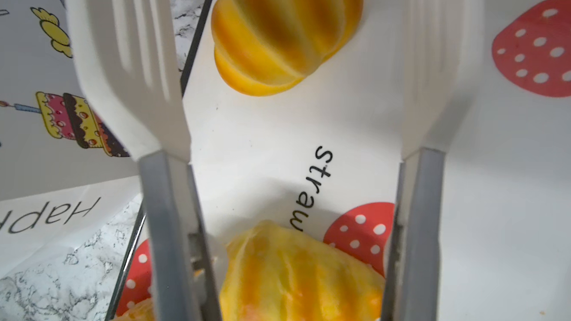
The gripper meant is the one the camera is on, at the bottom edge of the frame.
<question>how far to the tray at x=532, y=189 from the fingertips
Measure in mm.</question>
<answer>131</answer>
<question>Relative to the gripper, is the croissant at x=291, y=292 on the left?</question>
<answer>Yes</answer>
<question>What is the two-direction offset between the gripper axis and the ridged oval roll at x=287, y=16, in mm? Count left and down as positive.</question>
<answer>[17, -80]</answer>
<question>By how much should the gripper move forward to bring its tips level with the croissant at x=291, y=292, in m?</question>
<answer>0.039</answer>
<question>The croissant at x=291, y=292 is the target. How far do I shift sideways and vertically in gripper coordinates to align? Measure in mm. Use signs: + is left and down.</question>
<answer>[14, 38]</answer>
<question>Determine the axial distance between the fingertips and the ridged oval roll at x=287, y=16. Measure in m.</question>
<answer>0.088</answer>
